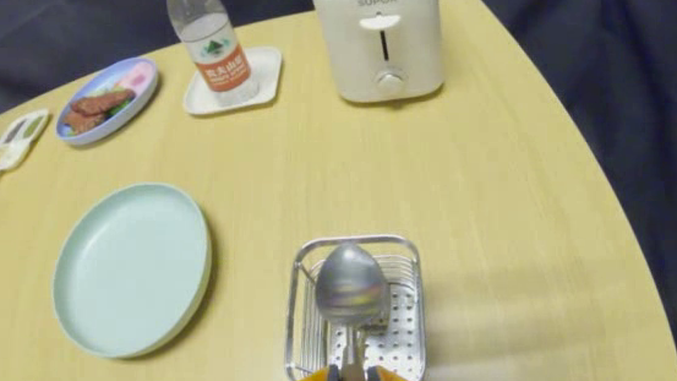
- Is the spot at <126, 189> or the spot at <441, 301> the nearer one? Answer in a sentence.
- Between the spot at <126, 189> and the spot at <441, 301>, the lens is nearest to the spot at <441, 301>.
- Is the spot at <80, 123> or the spot at <391, 147> the nearer one? Answer in a sentence.
- Between the spot at <80, 123> and the spot at <391, 147>, the lens is nearest to the spot at <391, 147>.
- Is the spot at <572, 72> or the spot at <413, 58> the nearer one? Answer in a sentence.
- Between the spot at <572, 72> and the spot at <413, 58>, the lens is nearest to the spot at <413, 58>.
- I'd like the distance from the camera to the spot at <460, 64>. No need to be exact. Answer in a sentence.
- From the look of it, the spot at <460, 64> is 0.47 meters from the camera.
- How far do you reckon the spot at <391, 147> is from the spot at <126, 189>? No need to be exact. Answer in a sentence.
- The segment joining the spot at <391, 147> and the spot at <126, 189> has a length of 0.30 meters.
- What distance separates the spot at <80, 123> from the spot at <441, 301>? No need to be exact. Answer in a sentence.
- As the crow flies, the spot at <80, 123> to the spot at <441, 301> is 0.60 meters.
